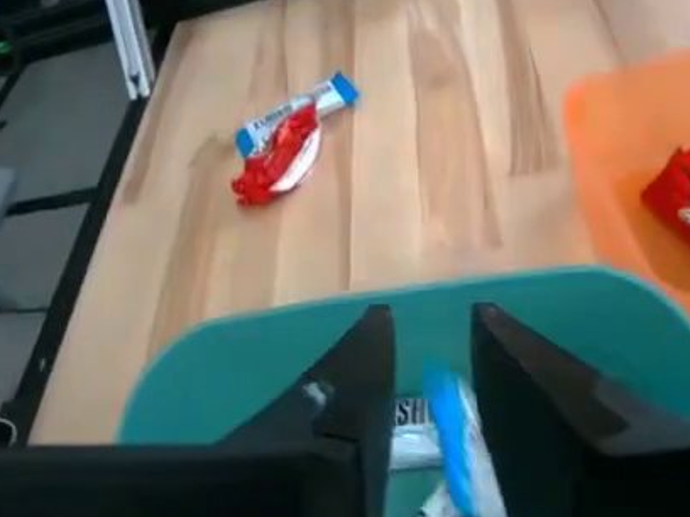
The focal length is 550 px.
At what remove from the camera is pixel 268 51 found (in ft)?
1.552

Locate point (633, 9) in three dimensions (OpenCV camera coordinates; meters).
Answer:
(0.202, -0.175, 0.361)

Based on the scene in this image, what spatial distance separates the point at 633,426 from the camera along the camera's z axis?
60 mm

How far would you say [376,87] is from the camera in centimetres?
40.0

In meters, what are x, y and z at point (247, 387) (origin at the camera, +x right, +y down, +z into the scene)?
(-0.042, 0.057, 0.248)

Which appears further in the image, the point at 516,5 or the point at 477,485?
the point at 516,5

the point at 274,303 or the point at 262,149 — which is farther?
the point at 262,149

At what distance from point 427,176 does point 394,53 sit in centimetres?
13.6

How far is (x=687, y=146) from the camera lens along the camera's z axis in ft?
0.916

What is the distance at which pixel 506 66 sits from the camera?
37.0 centimetres

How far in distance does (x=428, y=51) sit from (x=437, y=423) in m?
0.288

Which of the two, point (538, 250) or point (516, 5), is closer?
point (538, 250)

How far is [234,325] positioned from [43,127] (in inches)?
91.38

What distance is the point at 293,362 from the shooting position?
0.238 m

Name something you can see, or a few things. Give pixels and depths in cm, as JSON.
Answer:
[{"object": "blue-and-white candy", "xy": [450, 435], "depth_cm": 21.8}]

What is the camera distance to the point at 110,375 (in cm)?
32.8

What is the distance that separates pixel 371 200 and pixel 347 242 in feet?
0.107

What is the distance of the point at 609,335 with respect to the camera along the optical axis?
0.197m
